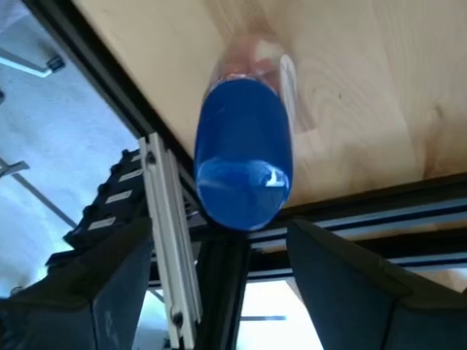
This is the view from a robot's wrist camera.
- TCP aim correction toward the blue bottle located at x=243, y=146: Right 1 cm and up 3 cm
- axial distance tip to the blue bottle located at x=243, y=146: 1 cm
